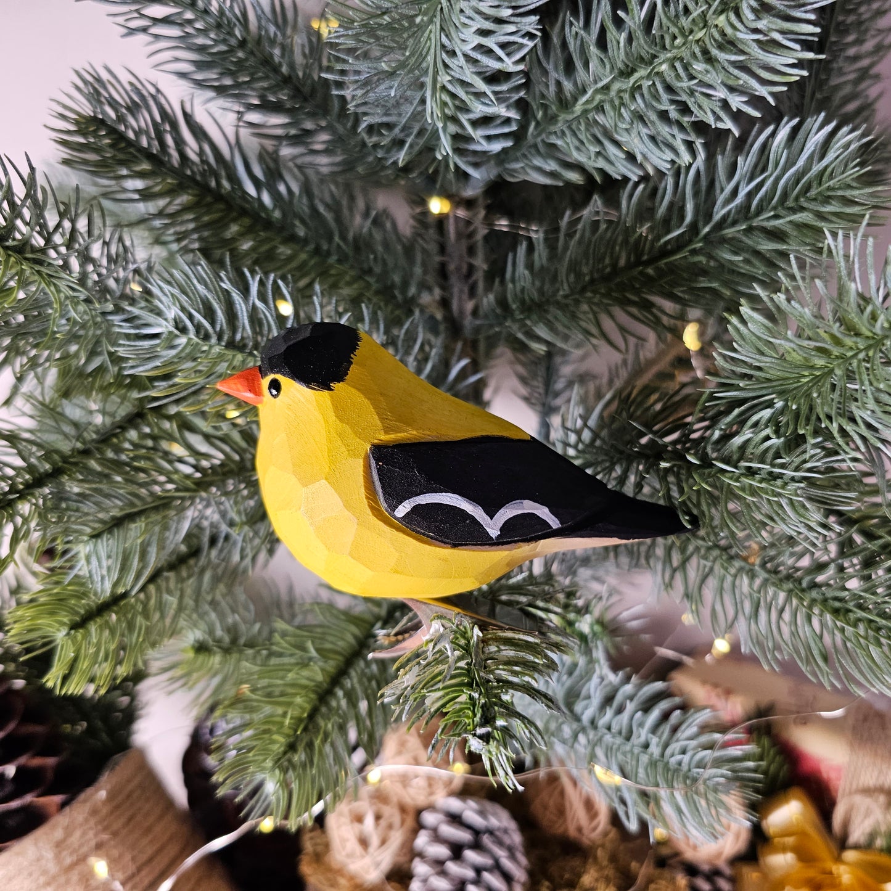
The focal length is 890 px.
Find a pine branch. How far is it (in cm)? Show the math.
Position in the image: (689, 235)
Endpoints: (489, 320), (867, 142)
Span in the image = sqrt((867 - 489)^2 + (320 - 142)^2) = 418 px
Physical span: about 10.1 cm
Depth = focal length * physical span / span in the image = 890 * 10.1 / 418 = 21.5 cm
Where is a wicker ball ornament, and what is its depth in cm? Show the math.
Position in the image: (372, 831)
Endpoints: (351, 874), (393, 785)
Span in the image = sqrt((393 - 351)^2 + (874 - 785)^2) = 98 px
Physical span: about 2.7 cm
Depth = focal length * physical span / span in the image = 890 * 2.7 / 98 = 24.5 cm
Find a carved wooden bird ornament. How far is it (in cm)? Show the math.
Position in the image: (412, 475)
Endpoints: (220, 386), (676, 532)
Span in the image = sqrt((676 - 220)^2 + (532 - 386)^2) = 479 px
Physical span: about 10.5 cm
Depth = focal length * physical span / span in the image = 890 * 10.5 / 479 = 19.5 cm
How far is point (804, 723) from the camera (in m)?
0.245
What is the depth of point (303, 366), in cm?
19.6
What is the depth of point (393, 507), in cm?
18.9
